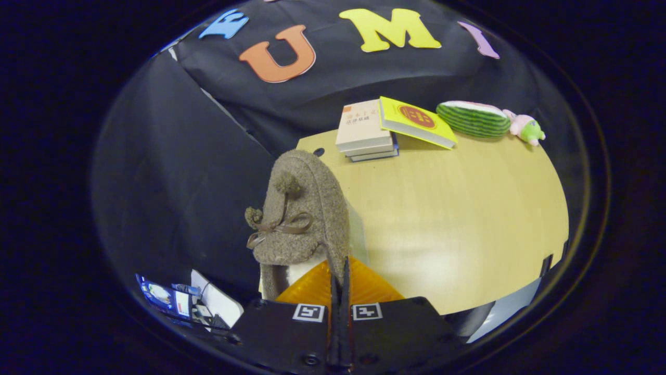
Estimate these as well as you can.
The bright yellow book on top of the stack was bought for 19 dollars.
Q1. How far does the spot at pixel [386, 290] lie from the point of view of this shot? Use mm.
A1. 89

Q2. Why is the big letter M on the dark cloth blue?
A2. It's yellow, not blue.

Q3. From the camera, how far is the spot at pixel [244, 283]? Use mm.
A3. 819

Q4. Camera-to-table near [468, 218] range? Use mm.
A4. 338

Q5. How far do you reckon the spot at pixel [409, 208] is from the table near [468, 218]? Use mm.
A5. 166

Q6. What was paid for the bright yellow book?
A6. 19 dollars

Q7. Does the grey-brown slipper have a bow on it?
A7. Yes, there is a bow on the slipper.

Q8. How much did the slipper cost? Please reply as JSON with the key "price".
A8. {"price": "can't tell from the photo"}

